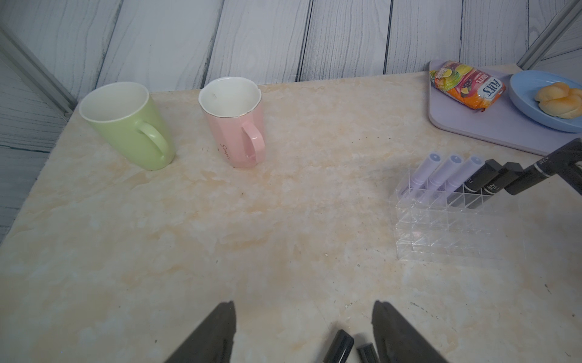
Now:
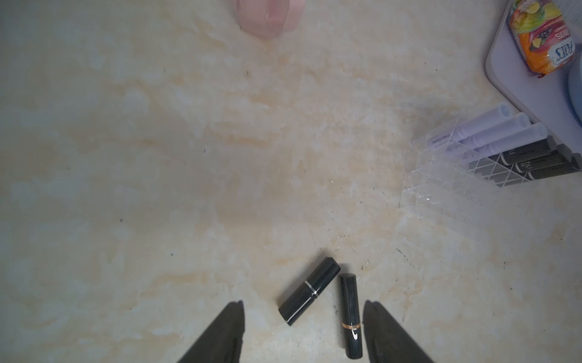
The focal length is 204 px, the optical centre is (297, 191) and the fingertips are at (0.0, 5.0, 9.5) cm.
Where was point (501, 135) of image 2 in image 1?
[448, 173]
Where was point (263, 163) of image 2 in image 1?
[264, 257]
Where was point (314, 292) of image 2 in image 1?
out of view
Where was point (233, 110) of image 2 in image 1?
[235, 223]
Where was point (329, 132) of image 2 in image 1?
[314, 214]
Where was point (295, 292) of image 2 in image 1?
out of view
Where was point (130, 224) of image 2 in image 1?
[163, 343]
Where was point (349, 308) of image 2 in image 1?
out of view
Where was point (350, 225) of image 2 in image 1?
[355, 291]
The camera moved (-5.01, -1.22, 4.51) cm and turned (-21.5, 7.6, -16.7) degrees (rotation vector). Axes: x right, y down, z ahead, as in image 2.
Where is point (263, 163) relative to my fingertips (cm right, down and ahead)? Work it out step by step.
Match in image 1: (264, 257)
Lens distortion: small
Without the rotation = (264, 257) rotated by (21.5, -7.6, 16.7) degrees = (231, 164)
Disparity in x = 231 - 263 = -32 px
Pixels from centre = 231 - 297 = -66 px
Depth = (focal length * move right - pixels from centre * move ahead) / disparity = (204 * (-5.01) - (-66) * 4.51) / (-32) = (-1022.04 - (-297.66)) / (-32) = -724.38 / (-32) = 22.6 cm
Right of the camera = (x - centre x) * depth / focal length = (263 - 297) * 22.6 / 204 = -3.8 cm
Down from the camera = (y - centre y) * depth / focal length = (163 - 191) * 22.6 / 204 = -3.1 cm
From the fingertips = (right, down, depth) - fingertips = (-3.8, -3.1, 22.6) - (0.0, 5.0, 9.5) = (-3.8, -8.1, 13.1) cm
Would the fingertips close on that exact spot? no
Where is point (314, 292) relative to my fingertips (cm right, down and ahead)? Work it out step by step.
Match in image 1: out of view, so can't triangulate
Depth by eye ~ 20.7 cm
Right of the camera ~ 1.6 cm
Down from the camera ~ 9.6 cm
From the fingertips = (right, down, depth) - fingertips = (1.6, 9.6, 20.7) - (0.0, 5.0, 9.5) = (1.6, 4.6, 11.2) cm
Would the fingertips close on that exact spot? no
